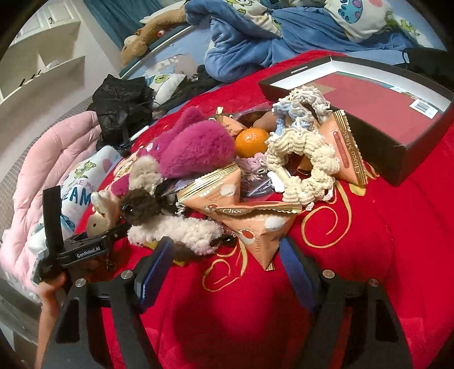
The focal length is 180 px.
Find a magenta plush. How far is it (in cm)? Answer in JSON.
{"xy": [204, 148], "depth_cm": 13.4}
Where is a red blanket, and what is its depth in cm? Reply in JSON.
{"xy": [221, 312], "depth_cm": 10.2}
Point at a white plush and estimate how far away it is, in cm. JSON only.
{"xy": [196, 233], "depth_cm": 13.4}
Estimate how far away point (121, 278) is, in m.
0.066
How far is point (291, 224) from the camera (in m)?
0.106
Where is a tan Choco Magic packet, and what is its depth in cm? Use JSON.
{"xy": [260, 223], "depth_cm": 10.4}
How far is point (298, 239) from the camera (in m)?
0.105
